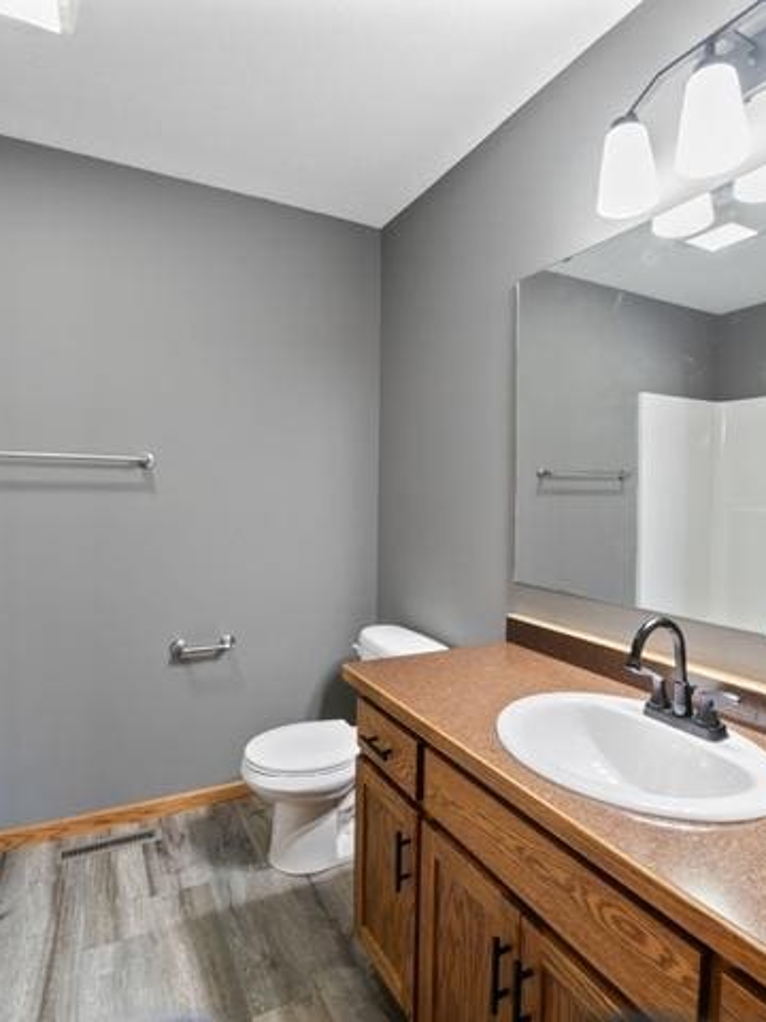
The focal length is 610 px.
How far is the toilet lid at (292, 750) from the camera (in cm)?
202.3
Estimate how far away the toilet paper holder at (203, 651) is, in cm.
236.3
